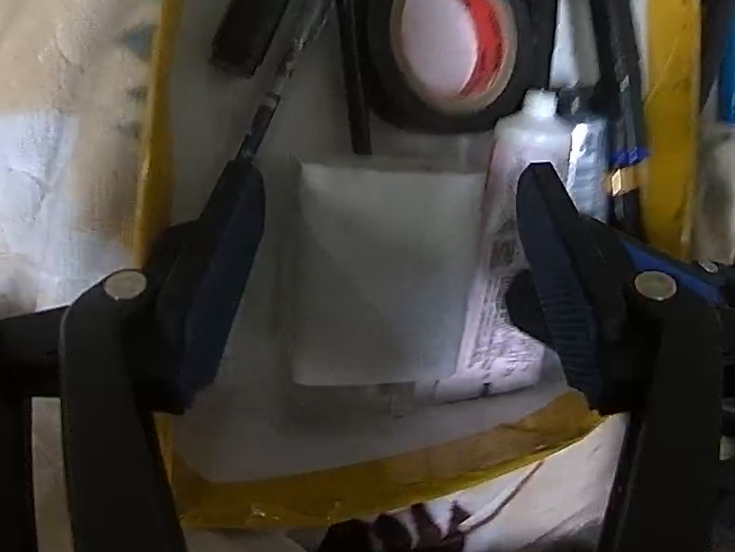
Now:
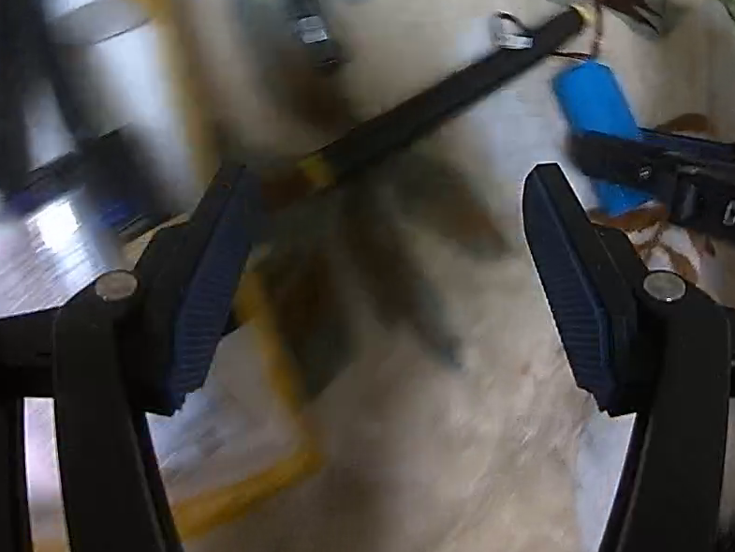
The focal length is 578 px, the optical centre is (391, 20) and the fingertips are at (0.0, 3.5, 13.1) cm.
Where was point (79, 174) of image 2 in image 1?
[605, 109]
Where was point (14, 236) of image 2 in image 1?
[561, 146]
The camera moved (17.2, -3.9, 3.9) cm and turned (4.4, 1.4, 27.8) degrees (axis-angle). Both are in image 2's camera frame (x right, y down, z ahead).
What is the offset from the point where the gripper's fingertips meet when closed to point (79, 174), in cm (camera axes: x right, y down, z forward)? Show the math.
Match in image 1: (605, 109)
Lens distortion: too large to triangulate
Estimated depth ≈ 15.0 cm
Right of the camera ≈ -9.3 cm
Down from the camera ≈ 4.6 cm
From the fingertips = (right, down, depth) − fingertips = (-9.3, 4.6, 15.0) − (0.0, 3.5, 13.1) = (-9.3, 1.1, 1.9) cm
Would the fingertips close on that exact spot? no
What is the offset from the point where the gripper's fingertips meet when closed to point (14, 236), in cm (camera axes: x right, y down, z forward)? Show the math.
Match in image 1: (561, 146)
Lens distortion: too large to triangulate
Estimated depth ≈ 13.7 cm
Right of the camera ≈ -11.3 cm
Down from the camera ≈ 6.4 cm
From the fingertips = (right, down, depth) − fingertips = (-11.3, 6.4, 13.7) − (0.0, 3.5, 13.1) = (-11.3, 2.9, 0.6) cm
Would the fingertips close on that exact spot? no
